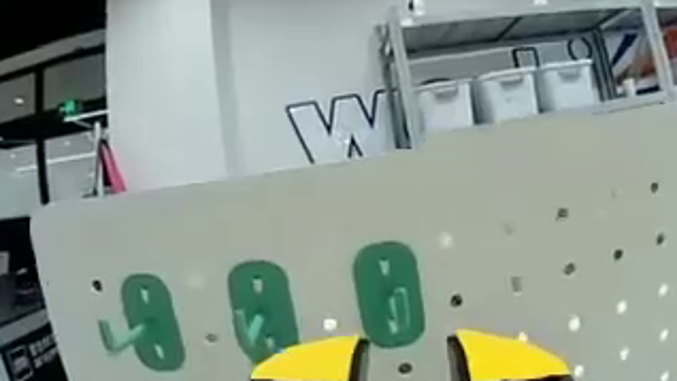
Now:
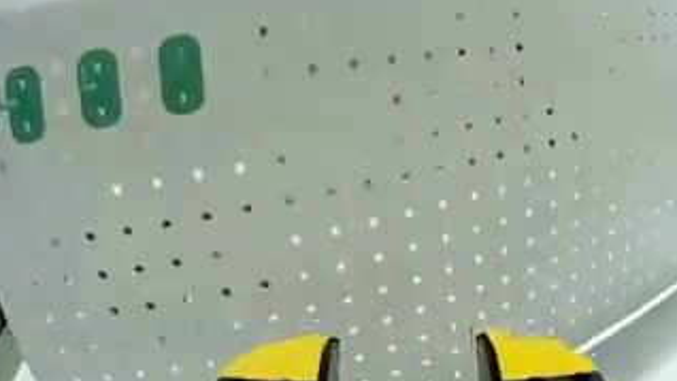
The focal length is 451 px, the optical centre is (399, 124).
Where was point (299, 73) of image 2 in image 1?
[555, 278]
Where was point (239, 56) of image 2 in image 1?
[474, 265]
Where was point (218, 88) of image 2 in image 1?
[445, 311]
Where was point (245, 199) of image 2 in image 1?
out of view
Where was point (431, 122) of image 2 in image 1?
out of view
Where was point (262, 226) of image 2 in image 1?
out of view
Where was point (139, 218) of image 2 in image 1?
out of view
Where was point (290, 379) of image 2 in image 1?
on the gripper
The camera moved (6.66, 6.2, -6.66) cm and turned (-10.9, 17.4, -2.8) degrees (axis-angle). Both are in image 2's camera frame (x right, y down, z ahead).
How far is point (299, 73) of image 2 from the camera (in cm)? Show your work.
Match in image 1: (555, 278)
Lens distortion: too large to triangulate
Estimated depth ≈ 26.3 cm
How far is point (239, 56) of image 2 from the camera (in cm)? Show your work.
Match in image 1: (474, 265)
Lens distortion: too large to triangulate
Estimated depth ≈ 24.8 cm
